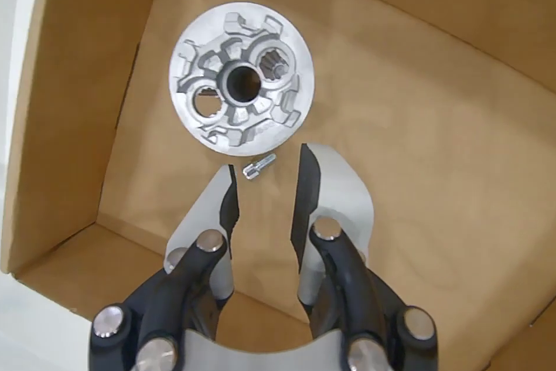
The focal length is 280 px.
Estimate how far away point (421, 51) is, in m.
0.15
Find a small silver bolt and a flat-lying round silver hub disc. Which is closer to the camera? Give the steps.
Small silver bolt: at (258, 167), depth ~ 17.0 cm
Flat-lying round silver hub disc: at (242, 78), depth ~ 10.9 cm
Compare the depths: 10.9 < 17.0
Closer to the camera: flat-lying round silver hub disc
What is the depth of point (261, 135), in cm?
11.3
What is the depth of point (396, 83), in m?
0.15
